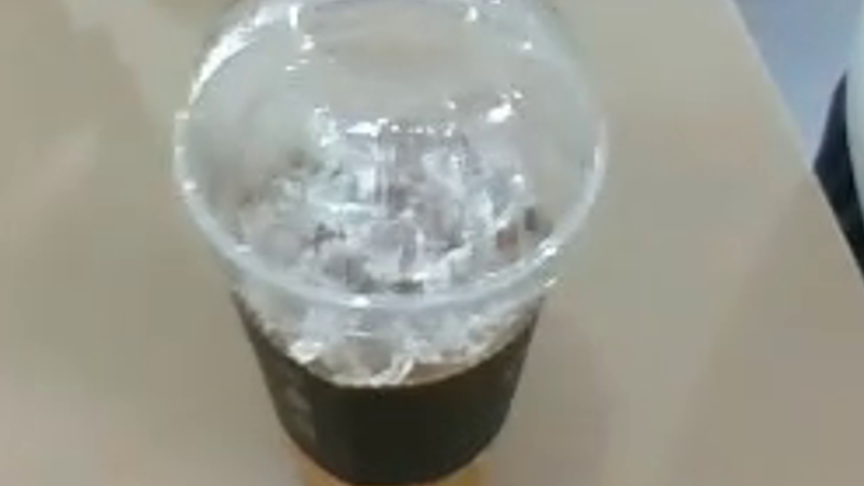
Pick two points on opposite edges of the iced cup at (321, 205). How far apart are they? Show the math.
Physical size ≈ 8.0 cm
Edges: (177, 147), (543, 296)
Size in the image = sqrt((543 - 177)^2 + (296 - 147)^2) = 395 px
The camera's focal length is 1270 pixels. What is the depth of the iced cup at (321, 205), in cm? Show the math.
Distance from the camera = focal length * physical size / size in the image = 1270 * 8.0 / 395 = 25.7 cm
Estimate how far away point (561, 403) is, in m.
0.39
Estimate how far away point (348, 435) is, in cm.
29.4
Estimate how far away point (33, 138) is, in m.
0.45
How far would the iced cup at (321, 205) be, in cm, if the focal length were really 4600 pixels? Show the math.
Distance from the camera = focal length * physical size / size in the image = 4600 * 8.0 / 395 = 93.2 cm
